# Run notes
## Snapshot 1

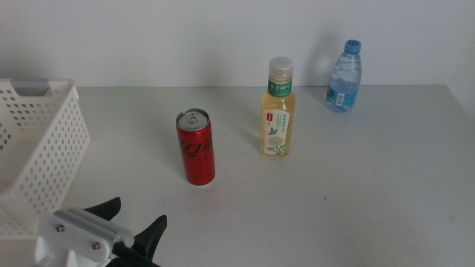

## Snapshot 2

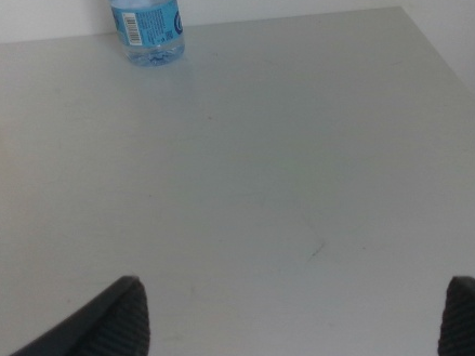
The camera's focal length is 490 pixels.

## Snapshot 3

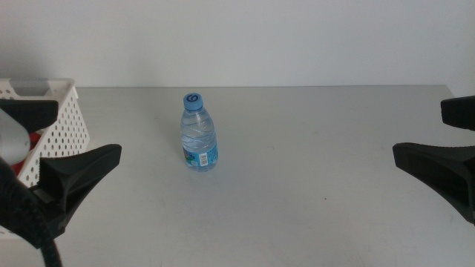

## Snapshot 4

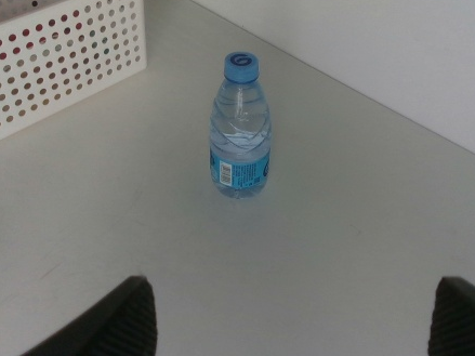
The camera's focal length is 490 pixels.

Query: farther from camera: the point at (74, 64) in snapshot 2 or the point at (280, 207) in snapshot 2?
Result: point at (74, 64) in snapshot 2
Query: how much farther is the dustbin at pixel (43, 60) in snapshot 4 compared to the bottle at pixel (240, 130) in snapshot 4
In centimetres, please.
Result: 9.3
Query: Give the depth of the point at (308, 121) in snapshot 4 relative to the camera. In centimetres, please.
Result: 64.3
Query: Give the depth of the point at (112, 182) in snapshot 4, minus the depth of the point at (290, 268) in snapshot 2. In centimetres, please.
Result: 27.9
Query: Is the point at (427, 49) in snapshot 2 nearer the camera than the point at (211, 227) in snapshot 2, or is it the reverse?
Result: point at (211, 227) in snapshot 2
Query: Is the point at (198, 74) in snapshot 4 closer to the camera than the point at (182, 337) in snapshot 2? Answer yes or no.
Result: no
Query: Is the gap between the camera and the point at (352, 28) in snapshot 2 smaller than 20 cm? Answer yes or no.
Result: no
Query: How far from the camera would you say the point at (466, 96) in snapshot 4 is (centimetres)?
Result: 58.4
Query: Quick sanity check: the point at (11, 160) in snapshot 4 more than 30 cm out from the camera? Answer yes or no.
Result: yes
